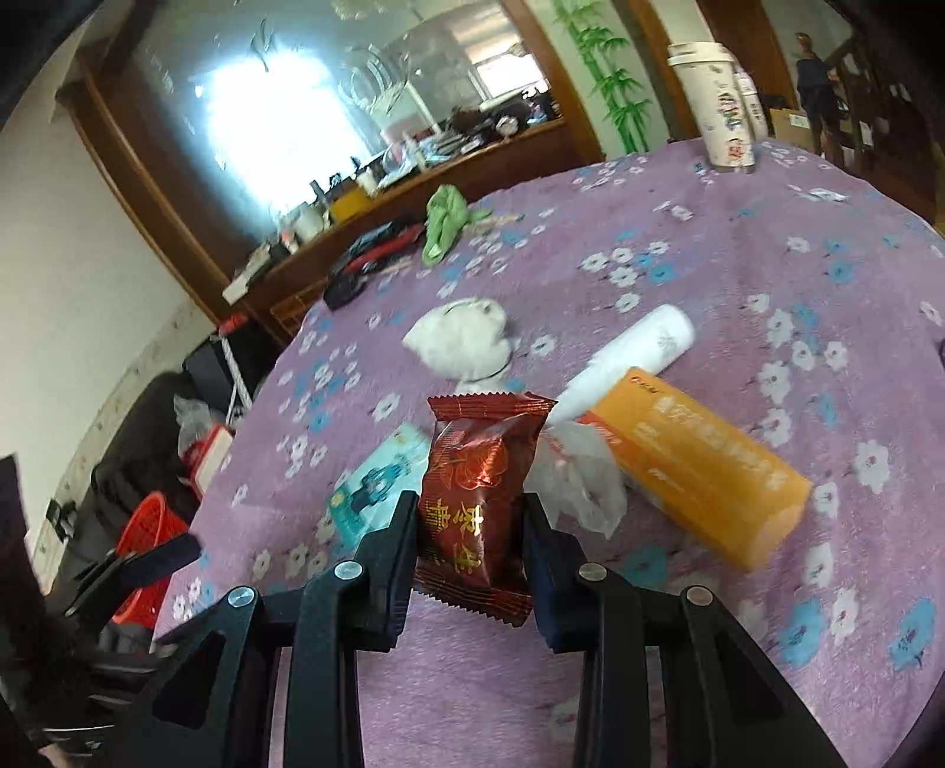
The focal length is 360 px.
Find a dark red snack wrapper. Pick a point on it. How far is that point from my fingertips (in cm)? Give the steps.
Where the fingertips would meet: pixel (469, 507), depth ≈ 12.9 cm
Dark red snack wrapper: pixel (479, 503), depth ≈ 9.9 cm
Forward = object depth − fingertip depth = 9.9 − 12.9 = -3.0 cm
Right of the fingertips ≈ 0.3 cm
Down from the fingertips ≈ -1.0 cm
Distance = √(forward² + right² + down²) = √((-3.0)² + 0.3² + (-1.0)²) = 3.2 cm
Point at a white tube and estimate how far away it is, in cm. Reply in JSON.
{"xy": [638, 349], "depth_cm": 17.5}
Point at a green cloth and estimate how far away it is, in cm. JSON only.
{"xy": [446, 219], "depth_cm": 47.5}
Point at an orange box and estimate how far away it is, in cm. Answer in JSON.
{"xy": [703, 467], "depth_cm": 11.5}
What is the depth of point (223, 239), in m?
1.033
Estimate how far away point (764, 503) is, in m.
0.092
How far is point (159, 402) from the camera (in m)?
0.986
